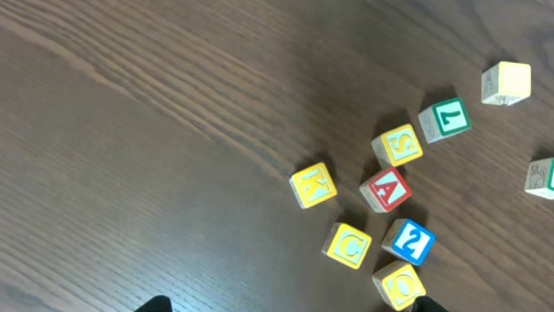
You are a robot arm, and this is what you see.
The depth of pixel (180, 57) is 37.1 cm.
Looking through the camera, pixel (410, 99) is about 37.6 cm away.
Pixel (63, 195) has a depth from the camera of 34.5 cm.
